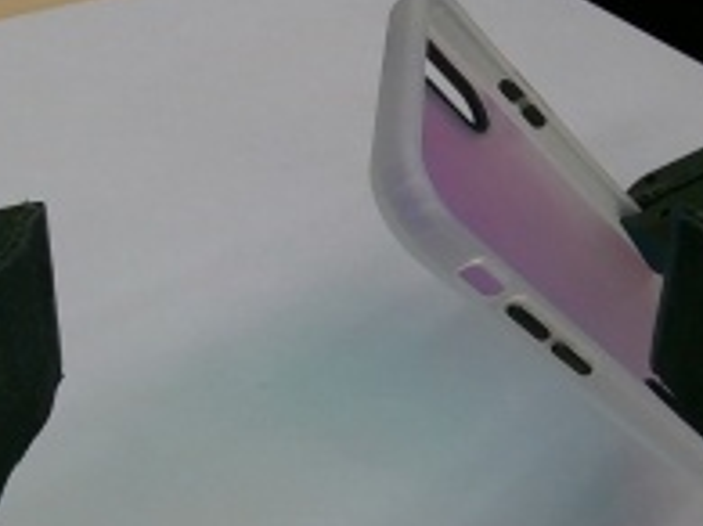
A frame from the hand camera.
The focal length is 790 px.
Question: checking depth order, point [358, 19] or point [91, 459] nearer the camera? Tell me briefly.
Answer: It looks like point [91, 459] is nearer.

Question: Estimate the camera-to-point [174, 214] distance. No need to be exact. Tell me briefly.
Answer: It's about 12in away.

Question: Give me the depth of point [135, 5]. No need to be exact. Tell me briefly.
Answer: Close to 16in.

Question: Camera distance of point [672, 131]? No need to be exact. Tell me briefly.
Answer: Close to 17in.

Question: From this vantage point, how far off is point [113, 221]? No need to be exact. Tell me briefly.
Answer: Its depth is about 11in.

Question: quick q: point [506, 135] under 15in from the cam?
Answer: Yep.

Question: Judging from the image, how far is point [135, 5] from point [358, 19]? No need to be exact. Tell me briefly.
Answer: Approximately 5in.

